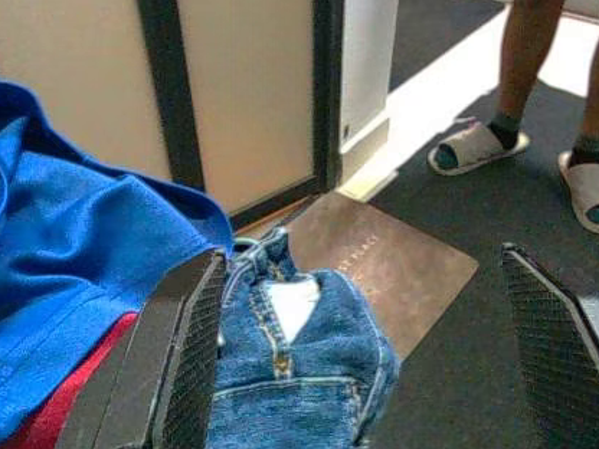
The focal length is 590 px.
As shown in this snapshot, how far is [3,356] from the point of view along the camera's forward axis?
18.8cm

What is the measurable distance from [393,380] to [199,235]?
14.0cm

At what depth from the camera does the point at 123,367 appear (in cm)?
7.9

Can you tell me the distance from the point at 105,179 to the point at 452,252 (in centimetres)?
92.5

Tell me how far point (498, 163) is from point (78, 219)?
117.4cm

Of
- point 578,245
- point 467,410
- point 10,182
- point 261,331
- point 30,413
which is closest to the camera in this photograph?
point 30,413

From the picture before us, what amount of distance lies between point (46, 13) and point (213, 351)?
71.3cm

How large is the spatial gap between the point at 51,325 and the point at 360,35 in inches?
37.84

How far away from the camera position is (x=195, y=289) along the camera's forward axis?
9.4 centimetres

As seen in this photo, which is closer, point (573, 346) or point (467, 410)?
point (573, 346)

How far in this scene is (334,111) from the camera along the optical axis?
3.590ft

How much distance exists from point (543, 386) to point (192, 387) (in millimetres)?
56

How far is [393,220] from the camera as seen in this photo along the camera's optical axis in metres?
1.151

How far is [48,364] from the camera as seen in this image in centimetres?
19.3

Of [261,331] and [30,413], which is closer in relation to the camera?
[30,413]

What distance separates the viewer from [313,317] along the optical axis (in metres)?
0.285

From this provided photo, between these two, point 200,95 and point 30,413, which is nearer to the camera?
point 30,413

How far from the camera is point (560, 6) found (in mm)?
1036

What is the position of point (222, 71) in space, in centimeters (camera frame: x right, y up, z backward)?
(-12.0, 23.9, -88.6)

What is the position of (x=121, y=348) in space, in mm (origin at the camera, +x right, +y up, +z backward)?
(-25, -17, -82)

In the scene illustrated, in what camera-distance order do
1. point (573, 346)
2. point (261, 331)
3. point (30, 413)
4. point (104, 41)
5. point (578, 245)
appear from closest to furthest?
1. point (573, 346)
2. point (30, 413)
3. point (261, 331)
4. point (104, 41)
5. point (578, 245)

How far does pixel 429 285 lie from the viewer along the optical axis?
3.417 ft

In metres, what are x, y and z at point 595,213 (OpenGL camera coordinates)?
(0.579, 0.021, -1.114)
